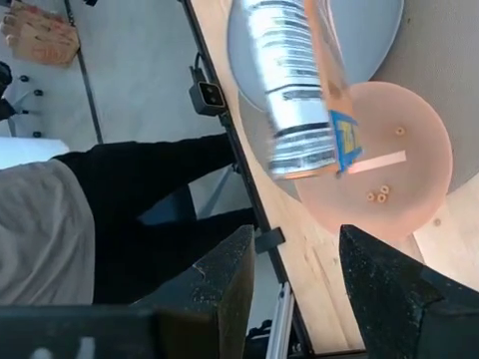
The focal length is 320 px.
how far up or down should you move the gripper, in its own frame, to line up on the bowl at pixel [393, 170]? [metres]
Down by 0.059 m.

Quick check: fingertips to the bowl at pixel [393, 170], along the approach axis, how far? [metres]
0.249 m.

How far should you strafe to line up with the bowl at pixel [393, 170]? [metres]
Right by 0.129 m.

